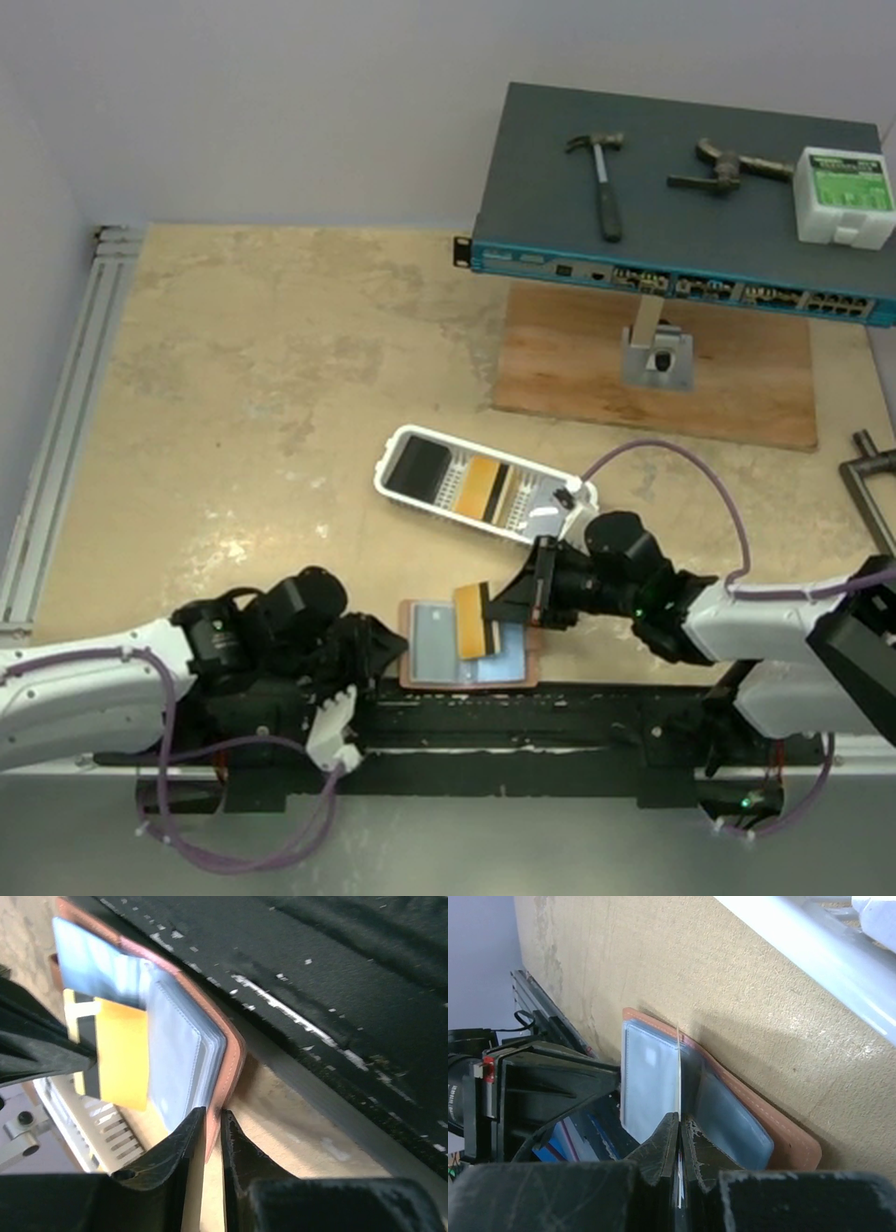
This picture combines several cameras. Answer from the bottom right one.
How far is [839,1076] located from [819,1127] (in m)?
0.02

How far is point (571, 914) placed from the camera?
0.30 metres

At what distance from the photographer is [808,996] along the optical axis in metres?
0.11

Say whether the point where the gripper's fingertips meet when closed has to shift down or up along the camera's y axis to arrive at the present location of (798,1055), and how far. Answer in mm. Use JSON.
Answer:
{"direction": "up", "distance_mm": 31}

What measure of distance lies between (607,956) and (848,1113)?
0.702 feet

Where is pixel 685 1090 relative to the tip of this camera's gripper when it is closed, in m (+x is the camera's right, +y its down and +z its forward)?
(0.004, -0.012, 0.035)

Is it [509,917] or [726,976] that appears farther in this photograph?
[509,917]

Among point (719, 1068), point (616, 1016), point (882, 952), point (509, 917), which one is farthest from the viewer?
point (509, 917)

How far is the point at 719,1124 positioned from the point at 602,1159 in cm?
23.4

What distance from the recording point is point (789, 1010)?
12.0cm

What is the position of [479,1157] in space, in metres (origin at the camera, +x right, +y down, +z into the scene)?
(-0.149, 0.073, 0.240)

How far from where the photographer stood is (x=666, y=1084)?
186mm

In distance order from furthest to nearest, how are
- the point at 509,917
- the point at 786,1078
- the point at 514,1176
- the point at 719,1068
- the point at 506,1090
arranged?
1. the point at 509,917
2. the point at 506,1090
3. the point at 719,1068
4. the point at 786,1078
5. the point at 514,1176

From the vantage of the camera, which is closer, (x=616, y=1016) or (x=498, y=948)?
(x=616, y=1016)

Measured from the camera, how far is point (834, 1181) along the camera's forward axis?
32 mm

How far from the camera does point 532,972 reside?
509mm

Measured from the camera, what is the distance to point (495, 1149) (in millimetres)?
244

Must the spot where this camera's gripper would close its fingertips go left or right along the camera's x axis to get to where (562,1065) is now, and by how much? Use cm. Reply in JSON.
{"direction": "left", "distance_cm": 8.7}

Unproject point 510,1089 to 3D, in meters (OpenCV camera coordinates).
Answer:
(-0.120, 0.019, 0.230)

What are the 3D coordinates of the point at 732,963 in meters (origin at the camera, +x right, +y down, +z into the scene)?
(0.028, -0.046, 0.140)

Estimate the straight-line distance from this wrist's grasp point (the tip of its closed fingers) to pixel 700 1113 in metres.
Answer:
0.03

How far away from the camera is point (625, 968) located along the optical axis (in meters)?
0.23

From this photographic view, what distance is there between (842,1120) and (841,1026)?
35 mm

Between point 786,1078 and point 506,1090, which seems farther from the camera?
point 506,1090

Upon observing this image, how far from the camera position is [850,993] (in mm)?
60

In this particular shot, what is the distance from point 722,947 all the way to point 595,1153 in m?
0.32

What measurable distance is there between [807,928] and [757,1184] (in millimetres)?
58
